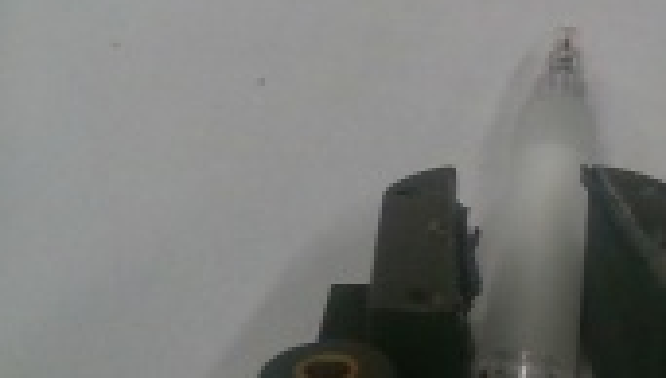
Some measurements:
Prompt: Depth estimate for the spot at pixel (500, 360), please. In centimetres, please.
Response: 9 cm or so.

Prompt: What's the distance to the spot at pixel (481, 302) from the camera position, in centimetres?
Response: About 10 cm.

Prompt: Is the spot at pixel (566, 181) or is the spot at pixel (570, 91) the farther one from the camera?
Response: That would be the spot at pixel (570, 91).

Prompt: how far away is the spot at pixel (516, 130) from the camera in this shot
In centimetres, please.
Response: It's about 12 cm away.

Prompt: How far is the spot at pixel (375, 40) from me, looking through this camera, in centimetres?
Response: 14 cm, roughly.

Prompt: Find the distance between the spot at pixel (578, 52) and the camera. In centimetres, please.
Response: Depth: 13 cm.

